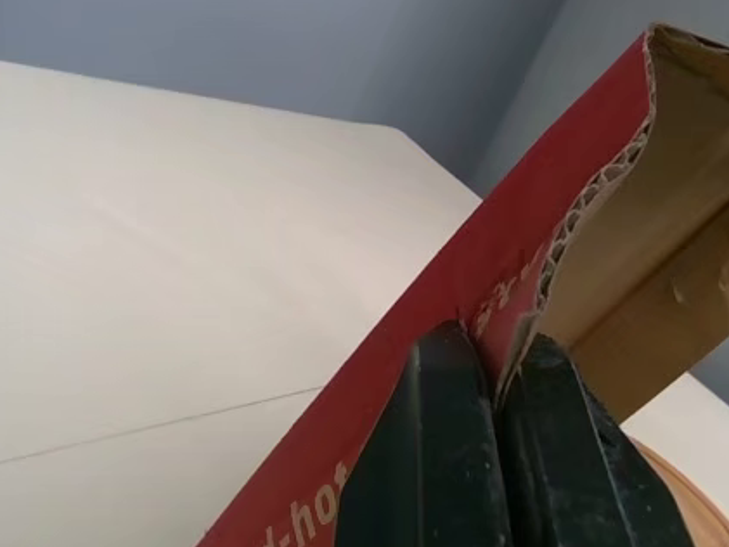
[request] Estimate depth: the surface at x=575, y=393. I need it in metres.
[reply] 0.070 metres
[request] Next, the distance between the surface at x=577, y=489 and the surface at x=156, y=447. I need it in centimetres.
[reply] 30.6 centimetres
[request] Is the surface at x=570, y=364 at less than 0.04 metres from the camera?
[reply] no
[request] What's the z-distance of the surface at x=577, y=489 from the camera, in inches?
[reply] 2.4 inches
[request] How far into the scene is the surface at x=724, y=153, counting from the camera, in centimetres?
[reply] 14.2 centimetres
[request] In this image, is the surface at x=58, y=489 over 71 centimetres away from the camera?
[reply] no
